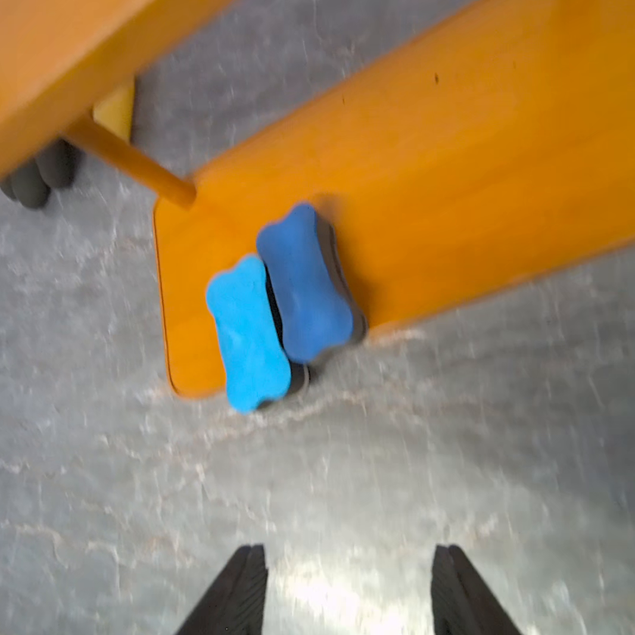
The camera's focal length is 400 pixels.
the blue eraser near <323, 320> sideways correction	Left by 0.010 m
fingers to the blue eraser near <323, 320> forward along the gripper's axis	0.104 m
